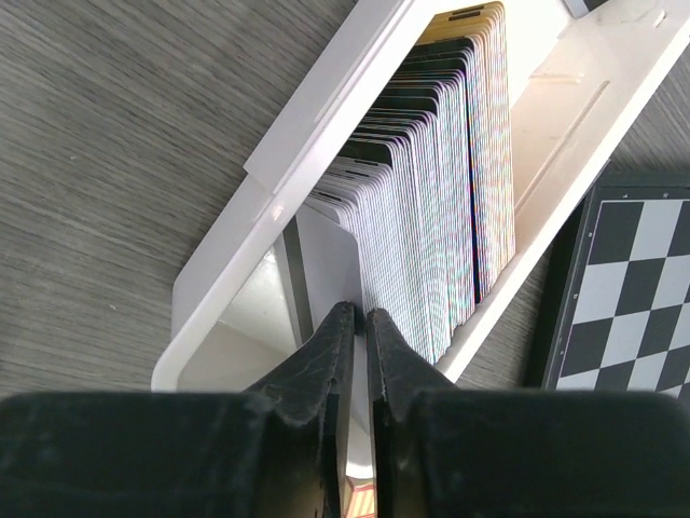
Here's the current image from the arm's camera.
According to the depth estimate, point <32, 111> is 147 mm from the camera.
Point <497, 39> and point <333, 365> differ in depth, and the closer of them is point <333, 365>.
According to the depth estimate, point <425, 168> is 142 mm from the camera.
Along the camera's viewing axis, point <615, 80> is 173 mm out.
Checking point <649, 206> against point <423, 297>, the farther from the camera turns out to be point <649, 206>.
